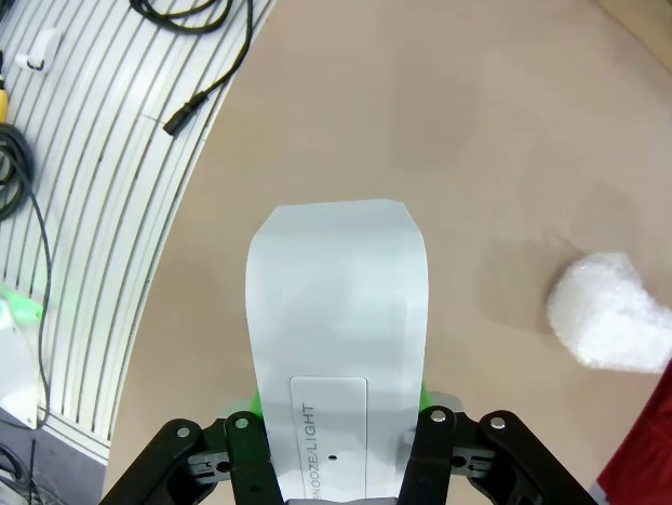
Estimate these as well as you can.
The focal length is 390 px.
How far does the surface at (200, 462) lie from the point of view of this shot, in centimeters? about 9.3cm
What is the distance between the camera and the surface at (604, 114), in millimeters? about 316mm
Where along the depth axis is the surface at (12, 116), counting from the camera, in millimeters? about 411mm
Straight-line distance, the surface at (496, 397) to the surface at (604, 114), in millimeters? about 310mm
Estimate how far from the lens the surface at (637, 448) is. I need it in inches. about 17.0in
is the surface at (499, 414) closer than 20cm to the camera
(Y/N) Y
